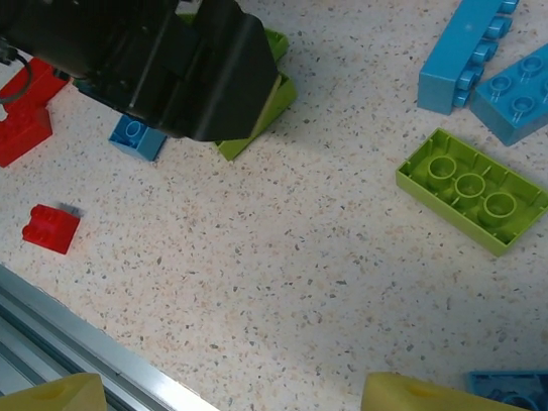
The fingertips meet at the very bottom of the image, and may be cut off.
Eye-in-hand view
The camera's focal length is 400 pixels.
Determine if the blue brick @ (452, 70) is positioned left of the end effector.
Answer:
No.
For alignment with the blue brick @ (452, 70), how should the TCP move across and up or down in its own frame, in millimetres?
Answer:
Right: 114 mm and up: 65 mm.
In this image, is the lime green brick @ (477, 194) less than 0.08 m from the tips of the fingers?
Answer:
No.
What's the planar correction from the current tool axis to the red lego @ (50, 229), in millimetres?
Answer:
Left: 137 mm and down: 50 mm.
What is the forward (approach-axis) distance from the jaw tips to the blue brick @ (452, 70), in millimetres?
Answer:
152 mm.
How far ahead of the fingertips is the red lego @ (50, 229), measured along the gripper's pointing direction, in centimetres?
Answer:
20.7 cm.
